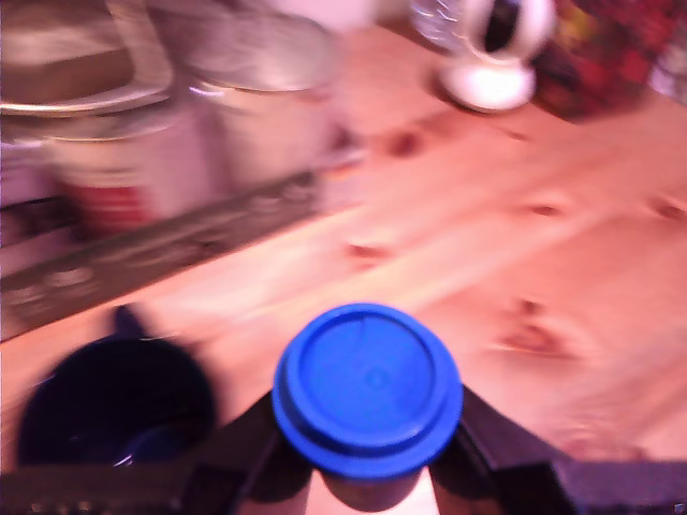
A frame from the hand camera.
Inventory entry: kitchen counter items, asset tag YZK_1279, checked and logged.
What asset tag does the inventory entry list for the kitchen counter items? The asset tag listed is YZK_1279.
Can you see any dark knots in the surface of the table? Yes, several knots.
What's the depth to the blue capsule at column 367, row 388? Roughly 8.3 centimetres from the viewpoint.
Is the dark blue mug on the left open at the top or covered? The dark blue mug is open at the top.
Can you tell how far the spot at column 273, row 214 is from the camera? 35.8 centimetres or so.
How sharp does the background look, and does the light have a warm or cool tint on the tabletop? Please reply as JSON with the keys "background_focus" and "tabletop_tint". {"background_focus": "blurry", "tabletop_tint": "warm"}
